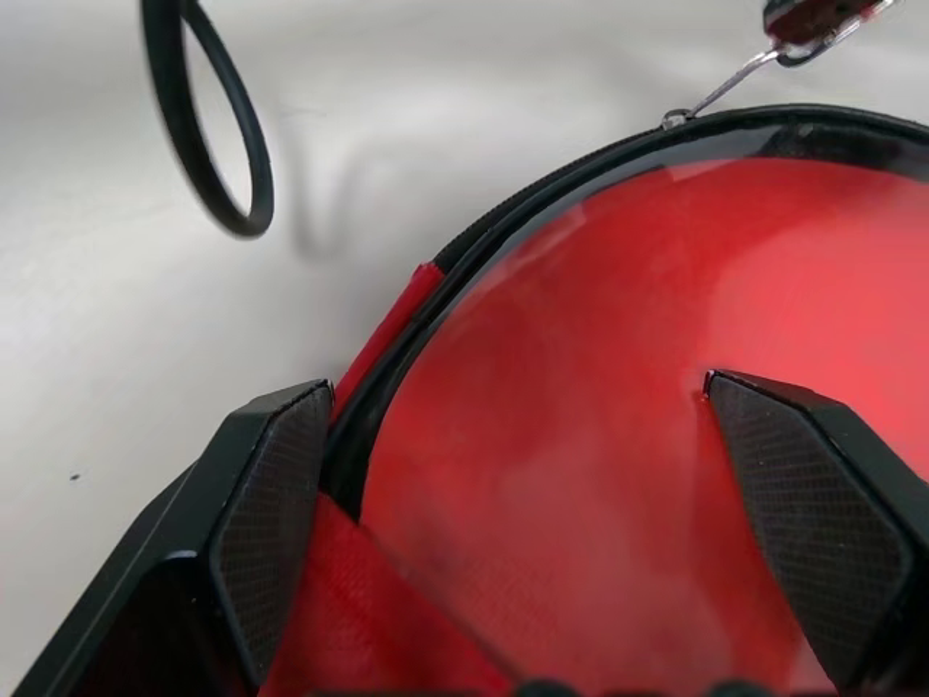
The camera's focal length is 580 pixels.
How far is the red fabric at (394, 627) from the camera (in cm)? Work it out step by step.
Actual span ≈ 2.8 cm
Opposite edges: (298, 598), (484, 654)
Span in the image = √((484 - 298)² + (654 - 598)²) = 194 px
Depth = focal length × actual span / span in the image = 580 × 2.8 / 194 = 8.4 cm
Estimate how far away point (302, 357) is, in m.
0.125
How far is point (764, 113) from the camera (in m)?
0.122
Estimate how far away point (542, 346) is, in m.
0.106
